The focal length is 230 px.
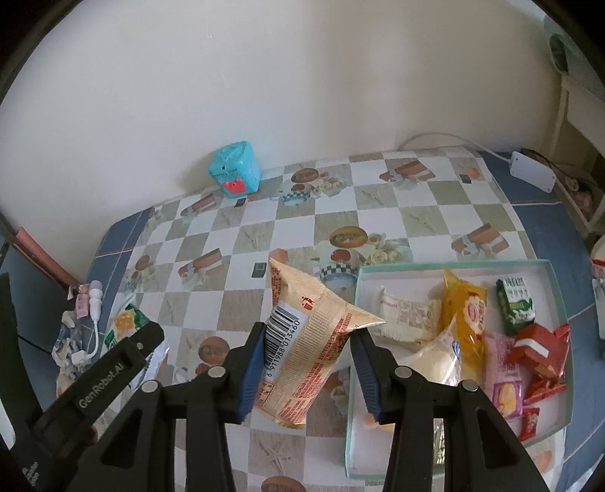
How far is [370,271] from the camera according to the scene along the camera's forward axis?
26.4 centimetres

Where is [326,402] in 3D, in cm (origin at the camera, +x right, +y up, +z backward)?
(2.1, -14.5, -21.9)

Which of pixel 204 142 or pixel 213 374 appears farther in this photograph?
pixel 204 142

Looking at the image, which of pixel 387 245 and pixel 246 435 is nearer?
pixel 246 435

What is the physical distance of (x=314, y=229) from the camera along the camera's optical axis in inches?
13.64

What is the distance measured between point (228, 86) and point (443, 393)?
18.80 inches

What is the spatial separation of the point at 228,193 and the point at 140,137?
269 millimetres

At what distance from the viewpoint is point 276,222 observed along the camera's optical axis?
374 millimetres

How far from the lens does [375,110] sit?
13.49 inches

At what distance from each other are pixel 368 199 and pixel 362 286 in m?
0.161

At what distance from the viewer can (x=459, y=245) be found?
274 millimetres

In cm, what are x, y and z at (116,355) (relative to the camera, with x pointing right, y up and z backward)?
(-9.6, -4.5, -8.2)

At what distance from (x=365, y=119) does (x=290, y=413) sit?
0.449 metres

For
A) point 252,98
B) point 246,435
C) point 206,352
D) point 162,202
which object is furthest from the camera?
point 162,202

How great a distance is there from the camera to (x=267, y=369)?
0.110 m

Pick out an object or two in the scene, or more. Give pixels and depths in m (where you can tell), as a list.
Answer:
- orange packet [306,341]: 0.104 m
- tray [556,299]

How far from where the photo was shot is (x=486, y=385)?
0.156 m

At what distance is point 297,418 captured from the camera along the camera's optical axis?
11.7cm
